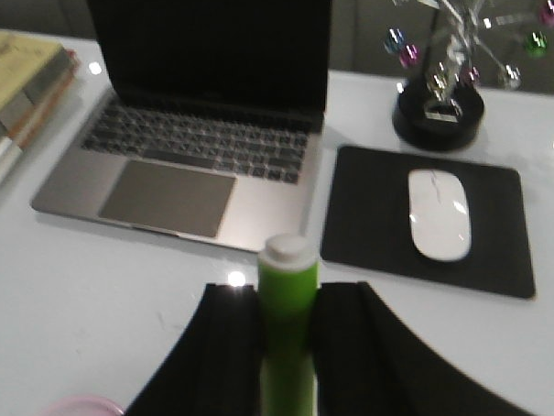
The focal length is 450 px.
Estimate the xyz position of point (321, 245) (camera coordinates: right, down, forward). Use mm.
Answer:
(48, 39, 477)

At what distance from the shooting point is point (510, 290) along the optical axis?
44.0 cm

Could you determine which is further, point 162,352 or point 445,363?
point 162,352

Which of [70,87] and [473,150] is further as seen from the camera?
[70,87]

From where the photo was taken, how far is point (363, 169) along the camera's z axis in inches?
21.15

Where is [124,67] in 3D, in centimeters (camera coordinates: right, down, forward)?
(-20.3, -18.8, 60.2)

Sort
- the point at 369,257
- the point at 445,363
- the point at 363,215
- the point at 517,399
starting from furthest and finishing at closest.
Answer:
the point at 363,215 > the point at 369,257 > the point at 517,399 > the point at 445,363

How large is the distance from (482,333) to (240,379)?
0.398 m

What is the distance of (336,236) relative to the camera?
48.3 cm

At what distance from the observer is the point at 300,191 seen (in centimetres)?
51.1

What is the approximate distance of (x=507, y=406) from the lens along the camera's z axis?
70mm

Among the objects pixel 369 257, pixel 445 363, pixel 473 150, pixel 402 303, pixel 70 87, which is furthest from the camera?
pixel 70 87

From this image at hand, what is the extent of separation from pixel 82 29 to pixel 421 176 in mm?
813

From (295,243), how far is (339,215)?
39.8cm

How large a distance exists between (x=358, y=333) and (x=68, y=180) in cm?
51.1

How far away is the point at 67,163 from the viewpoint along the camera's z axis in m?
0.546

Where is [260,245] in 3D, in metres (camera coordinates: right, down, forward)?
(-0.017, 0.039, 0.471)

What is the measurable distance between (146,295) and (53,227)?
0.472ft

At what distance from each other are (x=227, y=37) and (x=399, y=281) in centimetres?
34.2

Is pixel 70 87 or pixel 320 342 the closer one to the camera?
pixel 320 342

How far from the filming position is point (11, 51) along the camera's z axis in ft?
1.904

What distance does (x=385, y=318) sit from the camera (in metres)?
0.095

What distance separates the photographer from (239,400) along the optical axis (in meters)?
0.075
